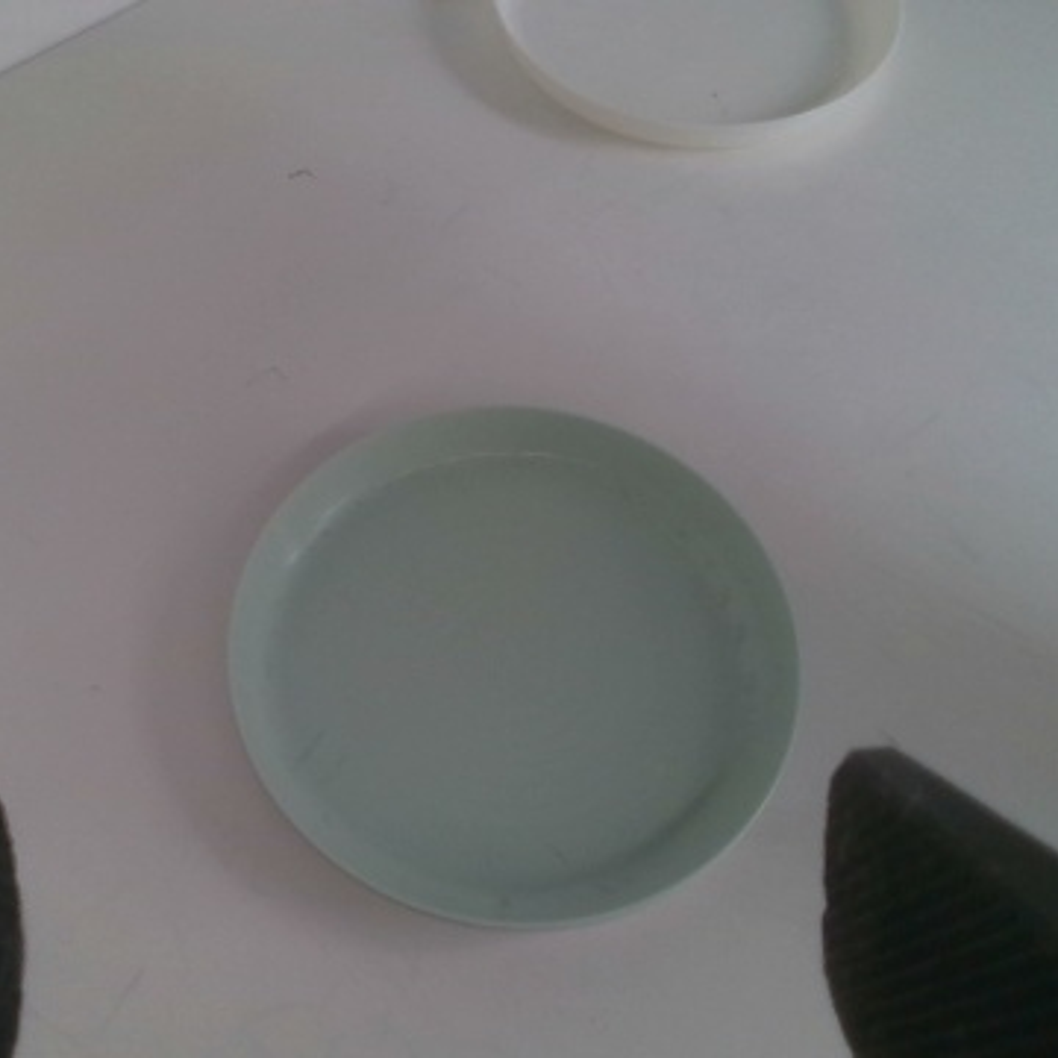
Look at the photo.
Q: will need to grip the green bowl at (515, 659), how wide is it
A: 193mm
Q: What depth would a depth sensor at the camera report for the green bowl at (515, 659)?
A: 465mm
